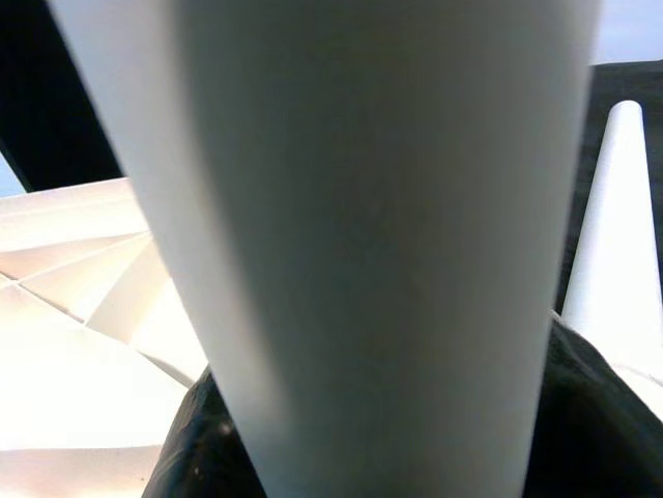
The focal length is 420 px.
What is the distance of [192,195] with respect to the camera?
5.0 centimetres

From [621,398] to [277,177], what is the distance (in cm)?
5.8

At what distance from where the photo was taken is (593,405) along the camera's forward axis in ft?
0.197

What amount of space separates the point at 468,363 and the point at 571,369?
2.0 centimetres

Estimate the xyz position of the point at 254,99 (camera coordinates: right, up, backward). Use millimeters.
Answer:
(-8, 15, -42)

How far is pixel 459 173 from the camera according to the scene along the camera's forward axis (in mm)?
48

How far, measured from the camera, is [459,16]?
0.042 metres

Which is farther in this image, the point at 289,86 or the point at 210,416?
the point at 210,416

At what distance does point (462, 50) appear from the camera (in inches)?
1.69

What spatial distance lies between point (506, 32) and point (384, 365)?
0.136 feet

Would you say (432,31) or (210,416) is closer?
(432,31)

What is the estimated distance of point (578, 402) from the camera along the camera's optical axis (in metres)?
0.061

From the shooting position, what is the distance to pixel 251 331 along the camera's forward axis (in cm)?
5.5

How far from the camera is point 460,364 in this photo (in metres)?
0.056

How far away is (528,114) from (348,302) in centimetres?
3.2

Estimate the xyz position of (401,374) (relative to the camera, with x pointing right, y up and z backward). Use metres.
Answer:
(0.009, -0.017, -0.055)

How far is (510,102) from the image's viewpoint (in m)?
0.048

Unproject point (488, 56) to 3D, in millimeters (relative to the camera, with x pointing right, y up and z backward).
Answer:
(17, 20, -45)
